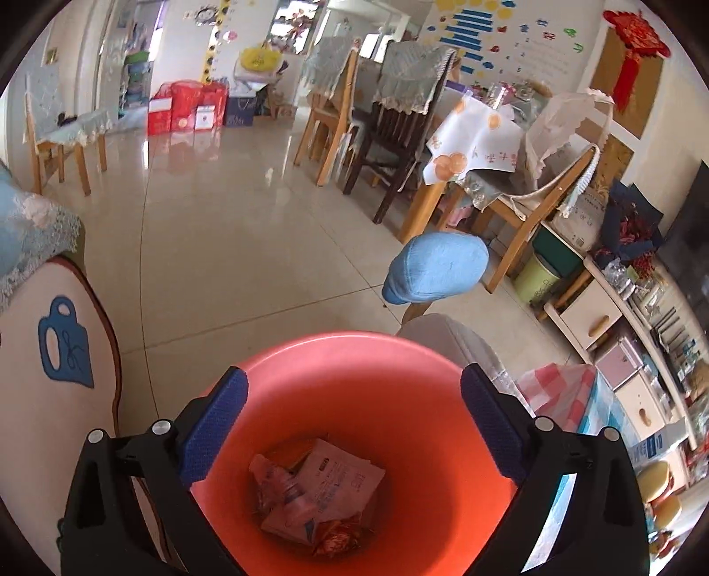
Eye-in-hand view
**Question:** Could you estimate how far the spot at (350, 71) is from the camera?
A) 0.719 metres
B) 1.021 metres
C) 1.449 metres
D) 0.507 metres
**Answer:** B)

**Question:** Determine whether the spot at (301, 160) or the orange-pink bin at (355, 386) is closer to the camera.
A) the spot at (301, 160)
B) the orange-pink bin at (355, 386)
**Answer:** B)

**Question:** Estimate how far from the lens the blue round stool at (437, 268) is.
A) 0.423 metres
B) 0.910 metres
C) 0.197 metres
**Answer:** A)

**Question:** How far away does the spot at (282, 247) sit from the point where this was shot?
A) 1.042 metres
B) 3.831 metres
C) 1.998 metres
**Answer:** A)

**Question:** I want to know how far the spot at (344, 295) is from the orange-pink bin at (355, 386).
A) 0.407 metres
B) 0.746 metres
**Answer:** B)

